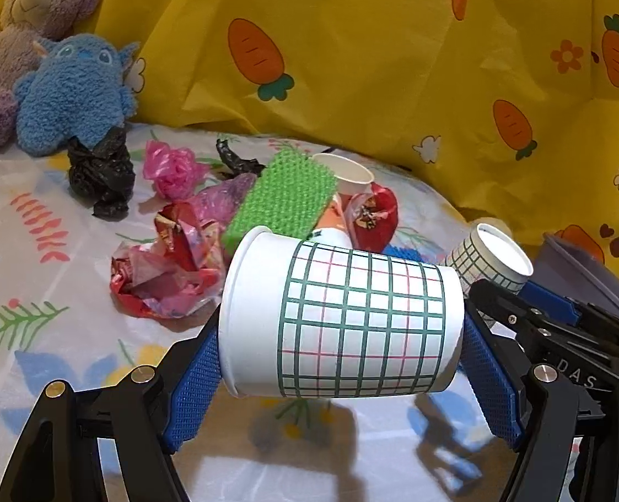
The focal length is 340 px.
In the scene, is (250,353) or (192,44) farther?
(192,44)

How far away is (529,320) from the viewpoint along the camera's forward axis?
139 mm

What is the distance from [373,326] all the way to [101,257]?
0.24 m

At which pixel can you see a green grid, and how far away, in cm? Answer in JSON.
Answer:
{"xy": [343, 326], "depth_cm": 9.9}

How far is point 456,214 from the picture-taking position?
0.54 m

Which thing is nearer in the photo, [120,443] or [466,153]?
[120,443]

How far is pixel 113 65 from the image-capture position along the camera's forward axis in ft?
1.25

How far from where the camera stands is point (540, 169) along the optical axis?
656 mm

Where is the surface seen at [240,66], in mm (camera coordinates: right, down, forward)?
(-126, -309, 502)

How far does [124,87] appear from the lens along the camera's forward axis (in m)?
0.40

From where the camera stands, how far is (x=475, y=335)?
93 mm

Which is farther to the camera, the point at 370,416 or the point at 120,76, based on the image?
the point at 120,76

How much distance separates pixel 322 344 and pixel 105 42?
21.25 inches

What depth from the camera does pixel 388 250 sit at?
1.228ft

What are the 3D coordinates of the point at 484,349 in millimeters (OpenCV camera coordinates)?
(50, 30, 85)

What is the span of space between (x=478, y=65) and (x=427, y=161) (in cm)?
24.0

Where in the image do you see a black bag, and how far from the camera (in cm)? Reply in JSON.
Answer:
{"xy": [101, 177], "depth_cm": 28.3}

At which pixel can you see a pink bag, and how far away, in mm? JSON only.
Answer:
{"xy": [172, 169], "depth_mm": 311}

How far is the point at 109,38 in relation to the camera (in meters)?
0.39

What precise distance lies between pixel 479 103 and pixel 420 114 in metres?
0.20
